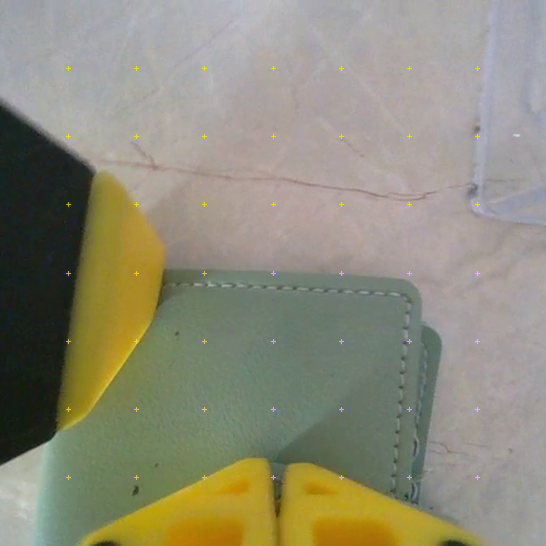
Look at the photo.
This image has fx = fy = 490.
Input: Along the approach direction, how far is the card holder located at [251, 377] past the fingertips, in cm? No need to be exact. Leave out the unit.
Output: 1
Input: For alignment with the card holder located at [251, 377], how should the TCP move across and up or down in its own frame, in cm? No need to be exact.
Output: left: 1, then up: 2
